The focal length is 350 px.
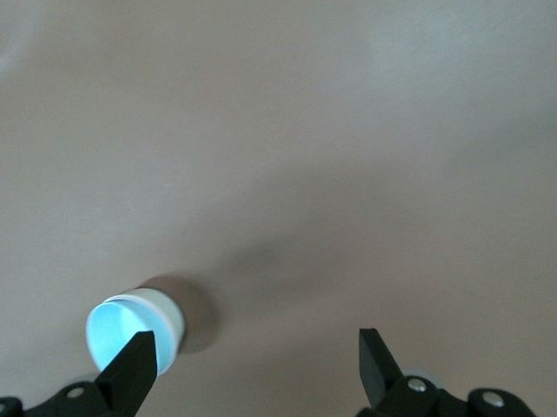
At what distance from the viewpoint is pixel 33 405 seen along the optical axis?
0.57m

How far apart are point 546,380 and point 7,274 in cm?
73.1

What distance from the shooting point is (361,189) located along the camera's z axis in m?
0.38

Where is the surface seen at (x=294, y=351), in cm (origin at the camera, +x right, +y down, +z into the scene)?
(2.0, 18.7, 44.9)

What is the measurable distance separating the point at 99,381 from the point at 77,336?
0.49m

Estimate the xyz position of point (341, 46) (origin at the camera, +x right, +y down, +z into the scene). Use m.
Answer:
(0.065, -0.166, 0.353)

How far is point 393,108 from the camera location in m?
0.36

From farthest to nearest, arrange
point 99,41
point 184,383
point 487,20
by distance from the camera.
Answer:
point 184,383 → point 99,41 → point 487,20

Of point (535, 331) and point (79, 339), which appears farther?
point (79, 339)

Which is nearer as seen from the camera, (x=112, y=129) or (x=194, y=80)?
(x=194, y=80)

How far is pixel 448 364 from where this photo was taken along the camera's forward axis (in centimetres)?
40.6

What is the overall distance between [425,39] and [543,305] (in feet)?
1.01

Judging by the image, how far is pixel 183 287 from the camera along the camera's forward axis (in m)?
0.46

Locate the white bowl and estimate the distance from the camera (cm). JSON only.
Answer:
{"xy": [169, 316], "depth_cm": 43.8}

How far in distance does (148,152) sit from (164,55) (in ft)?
0.38

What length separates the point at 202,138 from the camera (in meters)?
0.41

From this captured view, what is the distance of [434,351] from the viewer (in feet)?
1.33

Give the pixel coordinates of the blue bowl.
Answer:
(128,337)

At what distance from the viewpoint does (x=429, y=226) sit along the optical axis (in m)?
0.38
